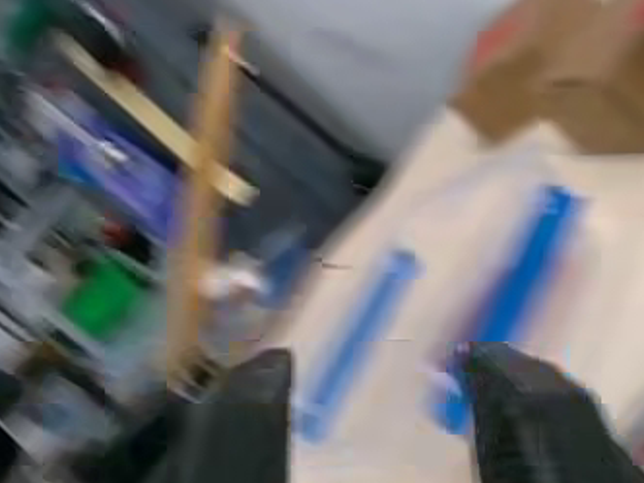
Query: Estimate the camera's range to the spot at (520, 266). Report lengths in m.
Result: 0.390 m
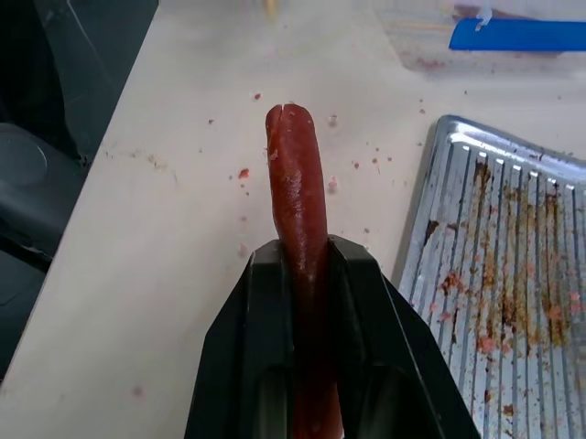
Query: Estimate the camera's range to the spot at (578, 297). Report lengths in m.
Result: 0.196 m
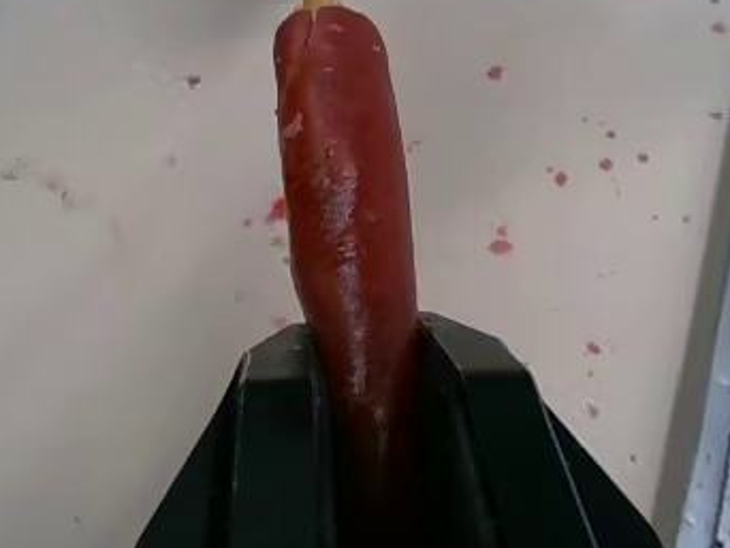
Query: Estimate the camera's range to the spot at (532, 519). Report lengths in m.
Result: 0.063 m
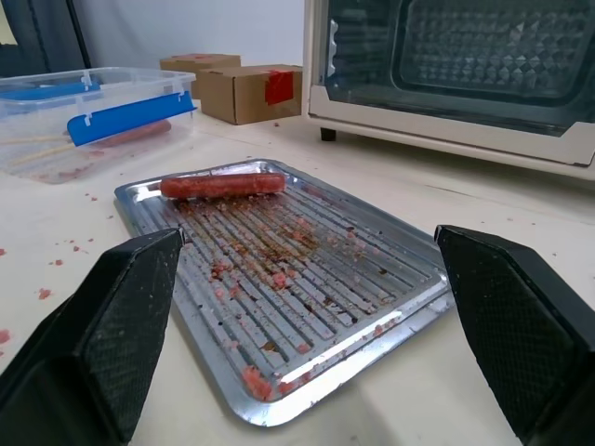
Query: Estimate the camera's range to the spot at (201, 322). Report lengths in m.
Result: 0.156 m
